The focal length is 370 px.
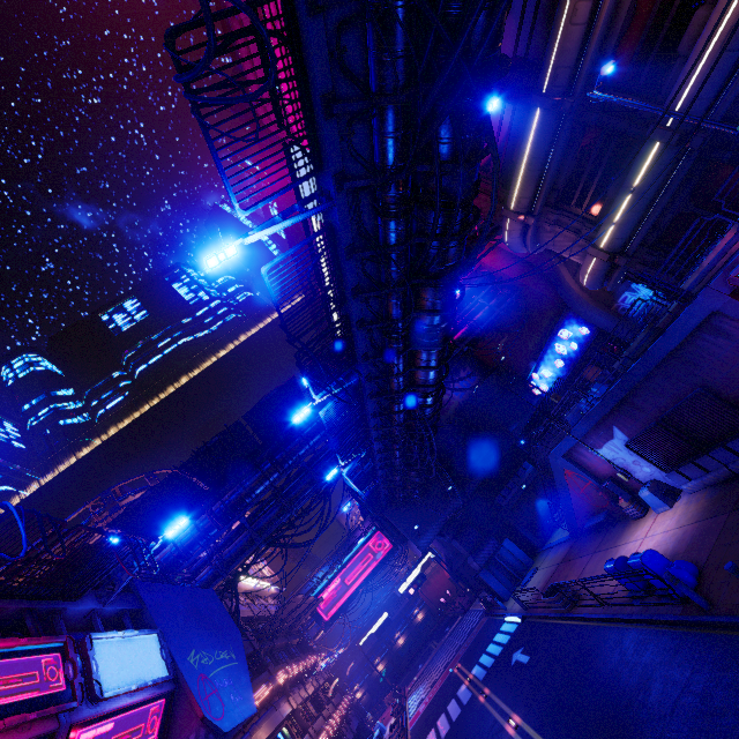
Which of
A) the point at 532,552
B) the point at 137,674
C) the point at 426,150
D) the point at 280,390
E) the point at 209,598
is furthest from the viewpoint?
the point at 532,552

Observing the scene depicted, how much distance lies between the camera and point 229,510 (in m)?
23.8

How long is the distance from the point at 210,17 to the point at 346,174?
4667 mm

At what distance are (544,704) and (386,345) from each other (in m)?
14.7

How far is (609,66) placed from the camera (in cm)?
1084

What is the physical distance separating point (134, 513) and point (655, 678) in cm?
2325

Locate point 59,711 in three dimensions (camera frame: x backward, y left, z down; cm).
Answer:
(-794, 666, 735)

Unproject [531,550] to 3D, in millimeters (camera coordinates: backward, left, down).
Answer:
(-32969, -14475, 16124)

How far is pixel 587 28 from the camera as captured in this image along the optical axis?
12898mm

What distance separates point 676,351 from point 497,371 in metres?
28.6

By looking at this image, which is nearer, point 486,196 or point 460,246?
point 460,246

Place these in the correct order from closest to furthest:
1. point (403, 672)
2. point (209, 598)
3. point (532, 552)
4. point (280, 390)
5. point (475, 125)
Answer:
point (475, 125) → point (209, 598) → point (280, 390) → point (532, 552) → point (403, 672)

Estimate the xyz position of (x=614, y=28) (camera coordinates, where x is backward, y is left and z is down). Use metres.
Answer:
(-12.92, -8.58, -11.93)

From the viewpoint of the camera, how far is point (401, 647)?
6350cm

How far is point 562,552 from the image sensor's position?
83.6 feet

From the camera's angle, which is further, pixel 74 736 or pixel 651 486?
pixel 651 486

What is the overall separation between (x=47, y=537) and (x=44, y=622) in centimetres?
357

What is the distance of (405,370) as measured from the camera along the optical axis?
15492 mm

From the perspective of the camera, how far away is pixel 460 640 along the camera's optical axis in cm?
3678

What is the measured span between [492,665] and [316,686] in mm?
20098

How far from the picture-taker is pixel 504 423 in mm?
37781

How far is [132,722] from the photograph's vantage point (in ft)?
33.8

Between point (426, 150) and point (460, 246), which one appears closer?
point (426, 150)
